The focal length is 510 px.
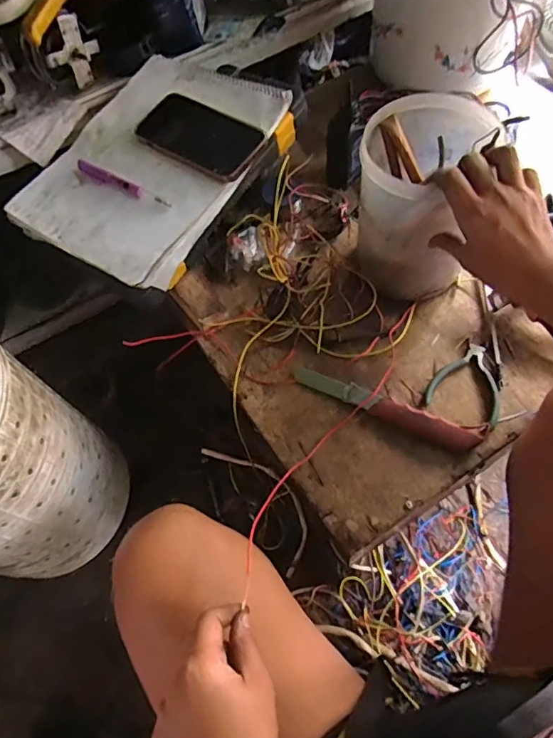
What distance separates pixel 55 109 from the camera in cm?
68.1

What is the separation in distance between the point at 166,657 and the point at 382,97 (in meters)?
0.773

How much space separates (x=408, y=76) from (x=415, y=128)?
22.9 centimetres

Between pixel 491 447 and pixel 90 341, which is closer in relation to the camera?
pixel 491 447

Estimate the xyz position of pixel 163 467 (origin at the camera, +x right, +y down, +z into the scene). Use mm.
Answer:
(-203, 178, 914)

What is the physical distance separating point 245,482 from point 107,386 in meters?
0.292

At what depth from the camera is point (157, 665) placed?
0.430 m

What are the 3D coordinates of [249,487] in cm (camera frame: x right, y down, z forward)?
(-4.4, 19.5, 83.0)

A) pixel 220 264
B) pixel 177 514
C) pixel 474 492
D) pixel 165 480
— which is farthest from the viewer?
pixel 165 480

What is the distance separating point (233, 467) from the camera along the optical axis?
858 millimetres

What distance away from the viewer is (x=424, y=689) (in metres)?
0.681

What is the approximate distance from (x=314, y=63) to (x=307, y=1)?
0.793 feet

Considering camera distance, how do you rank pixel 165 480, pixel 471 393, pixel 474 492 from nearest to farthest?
pixel 471 393, pixel 474 492, pixel 165 480

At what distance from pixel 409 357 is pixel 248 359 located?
7.36 inches

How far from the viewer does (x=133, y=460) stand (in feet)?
2.962

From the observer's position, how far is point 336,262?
2.042ft

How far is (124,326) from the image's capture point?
0.868 meters

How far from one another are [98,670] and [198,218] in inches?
25.48

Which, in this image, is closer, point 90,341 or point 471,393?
point 471,393

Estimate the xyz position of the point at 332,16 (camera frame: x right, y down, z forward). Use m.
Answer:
(0.086, -0.544, 0.803)

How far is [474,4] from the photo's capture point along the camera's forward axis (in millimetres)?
637

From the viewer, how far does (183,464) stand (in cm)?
91.8

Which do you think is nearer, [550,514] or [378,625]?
[550,514]
